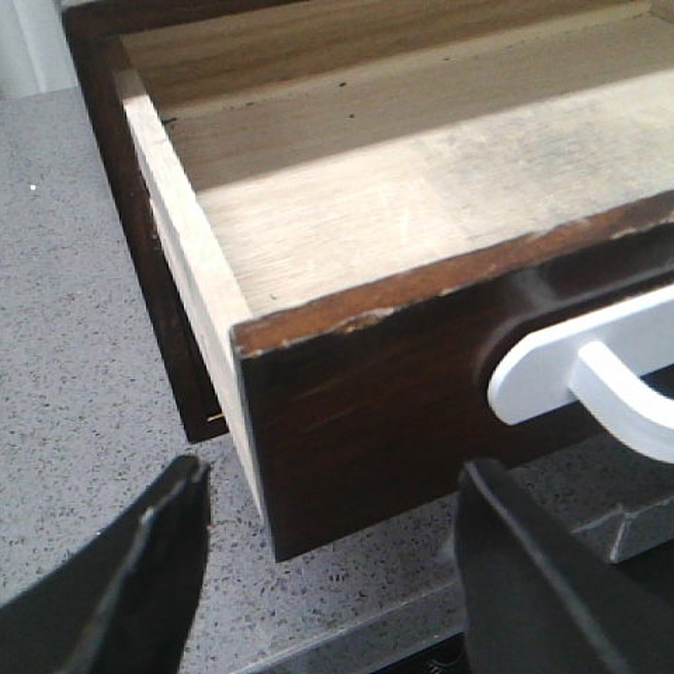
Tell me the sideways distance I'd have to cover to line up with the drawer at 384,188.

Right: 0.025 m.

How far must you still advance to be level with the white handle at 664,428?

~0.026 m.

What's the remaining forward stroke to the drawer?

~0.202 m.

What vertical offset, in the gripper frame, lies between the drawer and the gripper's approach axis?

Up: 0.015 m.

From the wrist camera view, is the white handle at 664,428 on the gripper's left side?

No.

